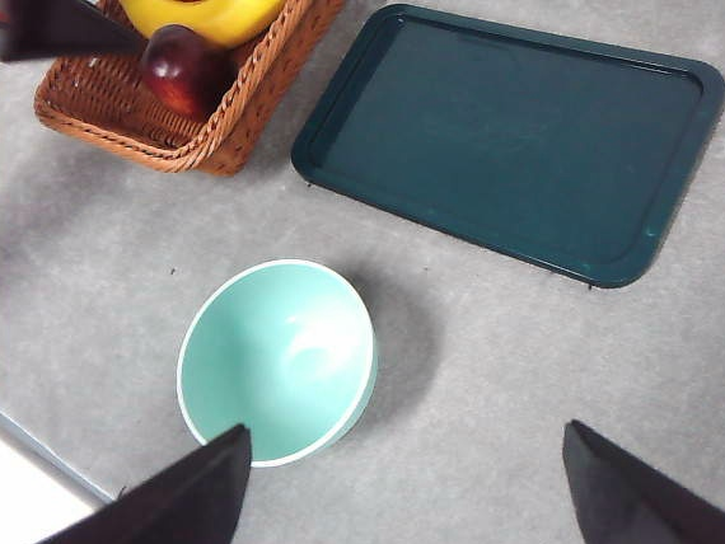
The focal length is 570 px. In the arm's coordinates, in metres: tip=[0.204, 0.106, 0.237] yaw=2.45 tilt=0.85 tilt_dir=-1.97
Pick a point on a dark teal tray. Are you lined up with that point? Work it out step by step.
Dark teal tray: pixel (511, 134)
Spot straight below the gripper: (530, 518)
Gap right in the picture ≈ 0.009 m (as if seen from straight overhead; perspective puts the point's pixel left of the landing spot)
Gap up in the picture ≈ 0.243 m
Picture right, in the arm's axes = (cos(yaw), sin(yaw)) = (cos(2.45), sin(2.45)) = (-0.770, 0.638)
Picture up, in the arm's axes = (-sin(yaw), cos(yaw)) = (-0.638, -0.770)
Move = gap right * picture right + gap up * picture up = 0.009 * (-0.770, 0.638) + 0.243 * (-0.638, -0.770) = (-0.162, -0.181) m
Goal = tip + move = (0.204, 0.106) + (-0.162, -0.181) = (0.042, -0.075) m
Length of the move = sqrt((-0.162)^2 + (-0.181)^2) = 0.243 m
Lined up (within 0.02 m)? 0.243 >= 0.02, so no
